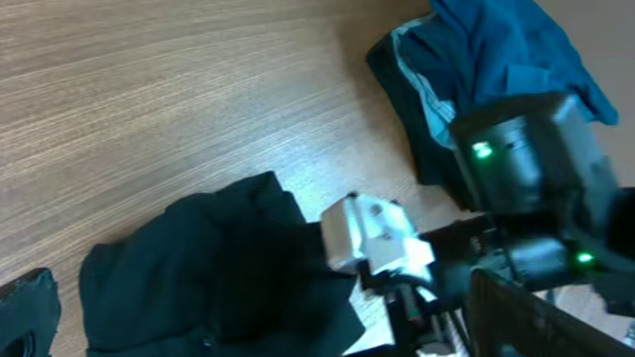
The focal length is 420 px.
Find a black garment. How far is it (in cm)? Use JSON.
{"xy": [437, 167], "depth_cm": 55.6}
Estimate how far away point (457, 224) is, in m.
0.29
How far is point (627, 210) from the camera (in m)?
0.23
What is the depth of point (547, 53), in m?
0.51
